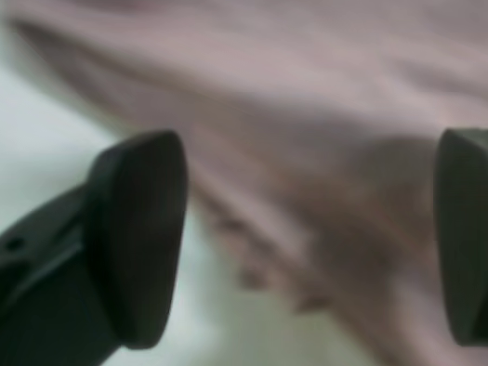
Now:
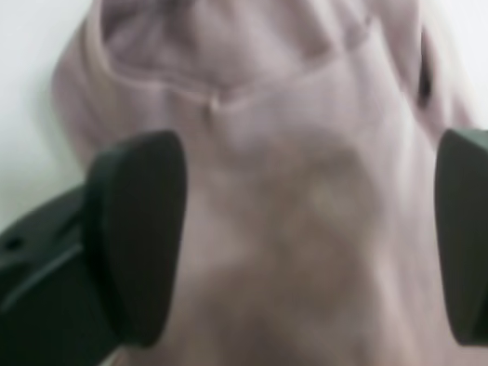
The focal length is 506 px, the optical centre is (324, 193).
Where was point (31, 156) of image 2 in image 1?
out of view
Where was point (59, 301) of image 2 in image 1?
on the gripper
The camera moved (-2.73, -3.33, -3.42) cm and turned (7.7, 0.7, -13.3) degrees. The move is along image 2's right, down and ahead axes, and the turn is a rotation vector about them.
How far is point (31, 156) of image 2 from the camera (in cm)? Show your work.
Same point in image 1: out of view, so can't triangulate
Depth ≈ 22.1 cm
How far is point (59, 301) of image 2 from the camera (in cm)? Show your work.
Same point in image 1: it moves with the camera, so can't triangulate
Depth ≈ 7.7 cm
